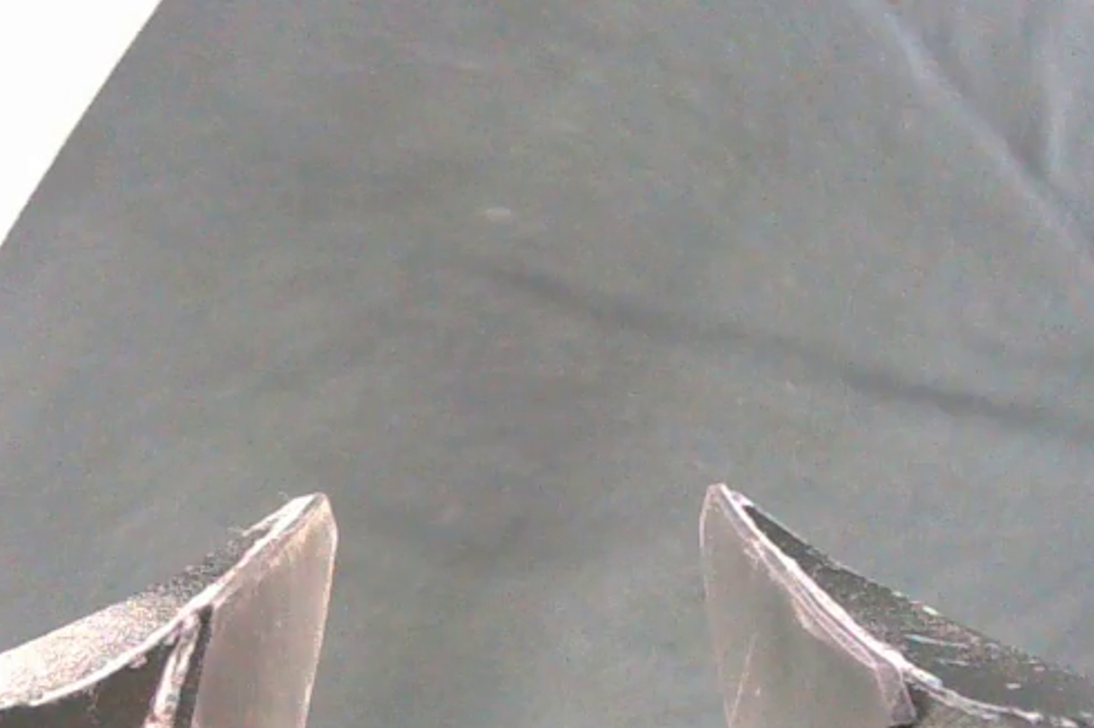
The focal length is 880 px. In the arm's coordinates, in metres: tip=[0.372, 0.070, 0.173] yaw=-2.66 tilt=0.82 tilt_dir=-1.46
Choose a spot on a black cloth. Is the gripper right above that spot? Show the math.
Black cloth: at (502, 210)
Going straight down, the gripper lands at: (350, 406)
Offset right in the image: about 0.054 m
Offset up in the image: about 0.067 m
Image right, in the arm's axes = (cos(yaw), sin(yaw)) = (cos(-2.66), sin(-2.66)) = (-0.886, -0.463)
Image up, in the arm's axes = (-sin(yaw), cos(yaw)) = (0.463, -0.886)
Move = offset right * image right + offset up * image up = 0.054 * (-0.886, -0.463) + 0.067 * (0.463, -0.886) = (-0.017, -0.084) m
Target = tip + move = (0.372, 0.070) + (-0.017, -0.084) = (0.355, -0.014) m
Distance to move = sqrt((-0.017)^2 + (-0.084)^2) = 0.086 m
Lined up (within 0.02 m)? 0.086 >= 0.02, so no
